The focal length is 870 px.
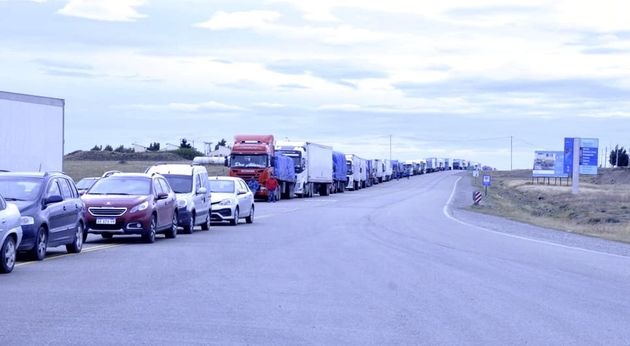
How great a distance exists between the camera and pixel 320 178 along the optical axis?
69.5 metres

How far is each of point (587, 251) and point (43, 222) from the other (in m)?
13.0

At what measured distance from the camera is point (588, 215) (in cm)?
4647

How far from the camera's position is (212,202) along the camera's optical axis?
29.0 meters

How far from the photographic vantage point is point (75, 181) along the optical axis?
5722 cm

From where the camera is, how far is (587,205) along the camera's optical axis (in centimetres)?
5922

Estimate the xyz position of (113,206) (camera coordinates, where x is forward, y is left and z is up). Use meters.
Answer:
(20.39, 4.74, -0.79)

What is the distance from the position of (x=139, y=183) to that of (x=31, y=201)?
5.86 m

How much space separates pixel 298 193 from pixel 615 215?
25189 millimetres

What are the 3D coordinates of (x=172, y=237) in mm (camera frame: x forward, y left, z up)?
(22969, 3767, -1706)

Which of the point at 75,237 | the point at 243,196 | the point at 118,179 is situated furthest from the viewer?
the point at 243,196

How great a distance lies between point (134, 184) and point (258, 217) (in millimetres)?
13540

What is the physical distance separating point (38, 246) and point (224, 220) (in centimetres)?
1343

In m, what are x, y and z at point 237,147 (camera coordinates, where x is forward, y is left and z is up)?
(53.69, 4.77, 1.59)

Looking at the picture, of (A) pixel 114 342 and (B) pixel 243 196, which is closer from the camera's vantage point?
(A) pixel 114 342

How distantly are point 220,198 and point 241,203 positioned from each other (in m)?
0.94

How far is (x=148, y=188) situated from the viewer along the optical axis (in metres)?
21.6

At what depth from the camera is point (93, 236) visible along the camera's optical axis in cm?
2361

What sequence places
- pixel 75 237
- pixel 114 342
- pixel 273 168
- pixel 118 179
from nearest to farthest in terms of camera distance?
pixel 114 342 → pixel 75 237 → pixel 118 179 → pixel 273 168

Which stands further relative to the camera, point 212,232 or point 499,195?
point 499,195

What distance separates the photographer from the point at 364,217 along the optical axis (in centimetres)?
3575

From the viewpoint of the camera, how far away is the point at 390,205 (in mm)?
49688

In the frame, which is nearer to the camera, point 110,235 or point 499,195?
point 110,235
